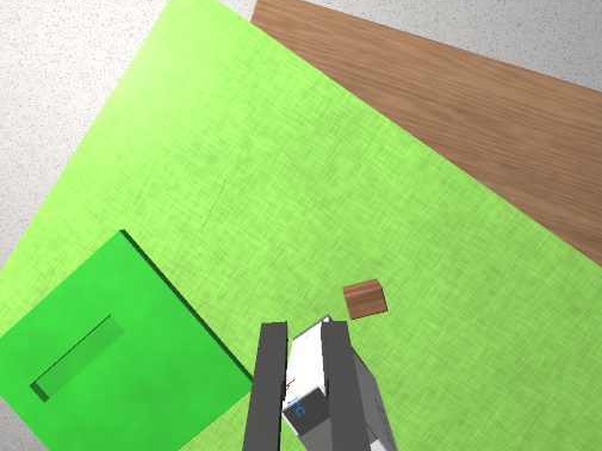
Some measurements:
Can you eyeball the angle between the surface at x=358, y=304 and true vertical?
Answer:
About 90 degrees.
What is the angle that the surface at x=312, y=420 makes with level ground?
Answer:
About 0 degrees.
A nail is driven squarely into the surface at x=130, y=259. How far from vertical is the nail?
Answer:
About 0 degrees.
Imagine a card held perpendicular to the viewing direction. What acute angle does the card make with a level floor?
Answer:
About 5 degrees.
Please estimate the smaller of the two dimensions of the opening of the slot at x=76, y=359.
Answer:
About 0.02 m.
